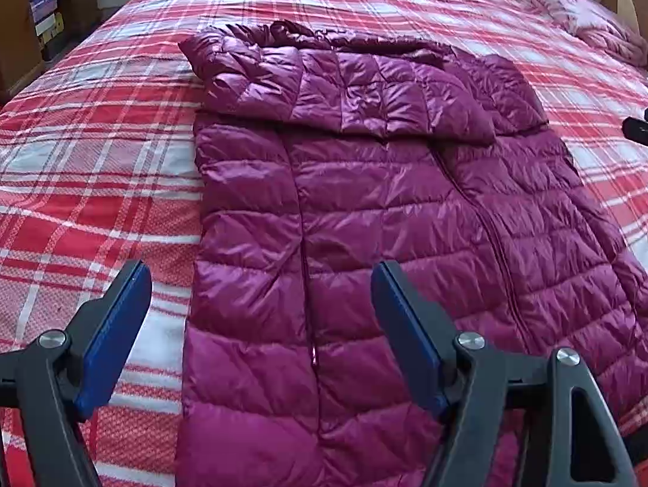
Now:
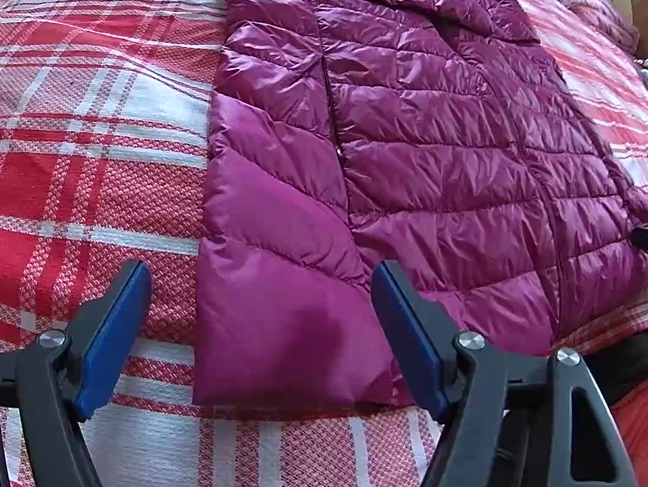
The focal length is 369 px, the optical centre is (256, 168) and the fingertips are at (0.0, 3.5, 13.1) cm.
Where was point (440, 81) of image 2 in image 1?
[428, 244]
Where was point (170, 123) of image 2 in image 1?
[148, 365]
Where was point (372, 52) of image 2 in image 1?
[355, 223]
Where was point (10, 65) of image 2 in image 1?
[2, 276]
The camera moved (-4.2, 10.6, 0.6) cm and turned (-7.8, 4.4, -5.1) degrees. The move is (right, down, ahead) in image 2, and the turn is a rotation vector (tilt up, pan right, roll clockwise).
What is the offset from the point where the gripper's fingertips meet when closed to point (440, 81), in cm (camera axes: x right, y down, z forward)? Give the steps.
Same point in image 1: (428, 244)
Lens distortion: too large to triangulate
Estimated depth ≈ 27.8 cm
Right of the camera ≈ 15.5 cm
Down from the camera ≈ -7.3 cm
From the fingertips = (right, down, depth) − fingertips = (15.5, -7.3, 27.8) − (0.0, 3.5, 13.1) = (15.5, -10.8, 14.7) cm
Is that point where the fingertips would close? no
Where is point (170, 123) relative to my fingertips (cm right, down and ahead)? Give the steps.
Same point in image 1: (148, 365)
Lens distortion: too large to triangulate
Estimated depth ≈ 19.2 cm
Right of the camera = (x − centre x) × depth / focal length = (170 − 256) × 19.2 / 369 = -4.5 cm
Down from the camera = (y − centre y) × depth / focal length = (123 − 168) × 19.2 / 369 = -2.3 cm
From the fingertips = (right, down, depth) − fingertips = (-4.5, -2.3, 19.2) − (0.0, 3.5, 13.1) = (-4.5, -5.8, 6.1) cm
Is that point where the fingertips would close? no
